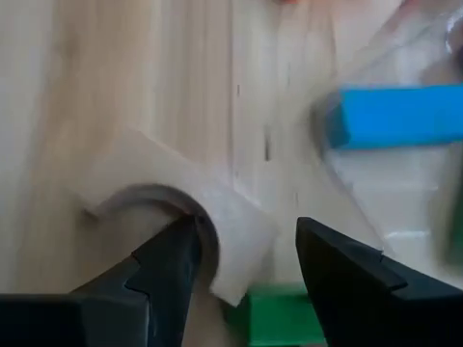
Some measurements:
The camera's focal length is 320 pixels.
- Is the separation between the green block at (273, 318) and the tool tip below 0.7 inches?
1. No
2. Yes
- 1. No
